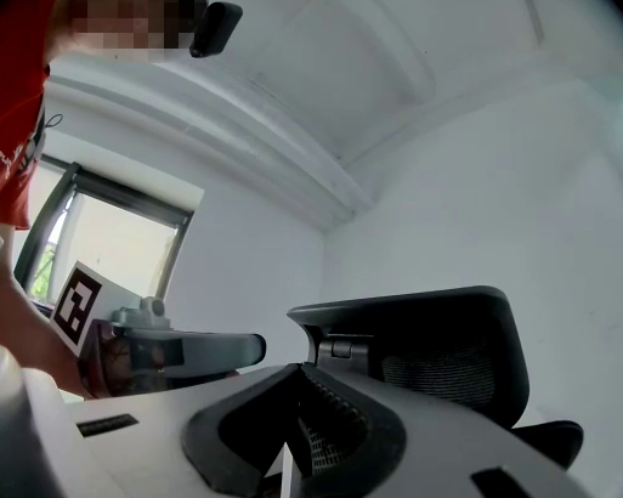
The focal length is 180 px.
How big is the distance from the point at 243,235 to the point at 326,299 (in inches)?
30.59

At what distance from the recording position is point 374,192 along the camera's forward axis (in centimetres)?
148.1

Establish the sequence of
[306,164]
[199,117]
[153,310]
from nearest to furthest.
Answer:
[153,310]
[199,117]
[306,164]

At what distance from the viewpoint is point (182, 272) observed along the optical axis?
0.770 meters

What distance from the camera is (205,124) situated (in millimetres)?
798

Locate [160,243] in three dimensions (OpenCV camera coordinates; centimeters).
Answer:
(-98.7, -5.5, 99.9)

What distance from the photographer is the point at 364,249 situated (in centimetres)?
132.9

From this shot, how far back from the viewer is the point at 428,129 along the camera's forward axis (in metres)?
1.301

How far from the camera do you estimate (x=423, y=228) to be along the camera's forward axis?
3.517 feet

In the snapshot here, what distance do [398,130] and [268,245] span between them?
1.640 metres

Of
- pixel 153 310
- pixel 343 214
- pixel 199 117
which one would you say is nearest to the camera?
pixel 153 310

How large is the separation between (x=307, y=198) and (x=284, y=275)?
0.590 m

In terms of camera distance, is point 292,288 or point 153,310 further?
point 292,288

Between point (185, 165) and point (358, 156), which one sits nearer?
point (185, 165)

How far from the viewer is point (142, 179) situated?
0.816 metres

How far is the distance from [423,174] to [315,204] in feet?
2.760

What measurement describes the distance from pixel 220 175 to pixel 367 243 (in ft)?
3.683

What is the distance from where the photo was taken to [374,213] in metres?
1.400

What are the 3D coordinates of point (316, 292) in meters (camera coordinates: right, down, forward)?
(0.039, 0.336, 1.402)

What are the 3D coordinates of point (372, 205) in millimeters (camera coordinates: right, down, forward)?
(476, -342, 1404)

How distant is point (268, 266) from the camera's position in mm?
1158

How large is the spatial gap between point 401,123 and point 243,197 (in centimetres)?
164.8

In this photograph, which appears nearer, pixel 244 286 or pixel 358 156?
pixel 244 286
